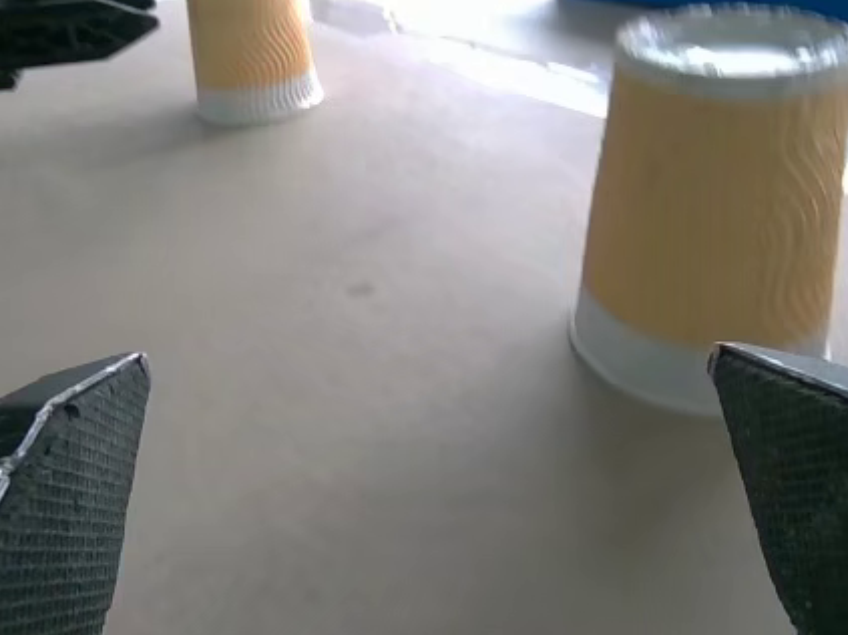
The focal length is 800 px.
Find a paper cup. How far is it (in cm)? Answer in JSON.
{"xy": [252, 55], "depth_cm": 40.1}
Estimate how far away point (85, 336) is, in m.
0.263
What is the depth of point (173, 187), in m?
0.358
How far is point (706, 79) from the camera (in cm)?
17.2
